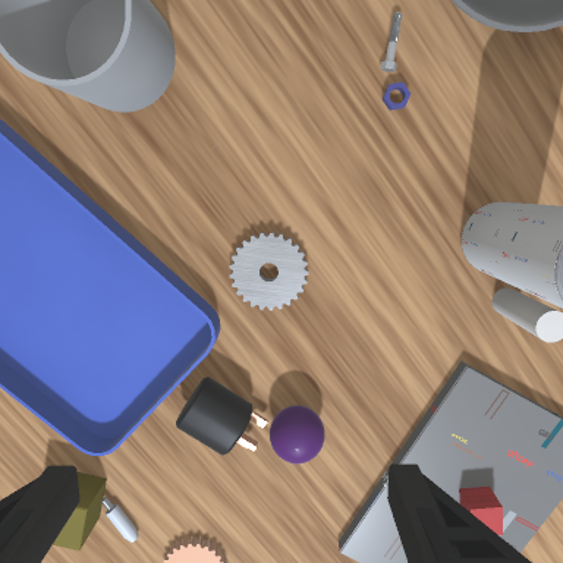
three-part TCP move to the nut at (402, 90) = right: 92 mm / up: 120 mm / forward: 254 mm
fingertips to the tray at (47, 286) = 314 mm
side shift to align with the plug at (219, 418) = left: 38 mm
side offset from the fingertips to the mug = left: 126 mm
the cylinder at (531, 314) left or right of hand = right
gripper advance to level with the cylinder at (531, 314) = 200 mm
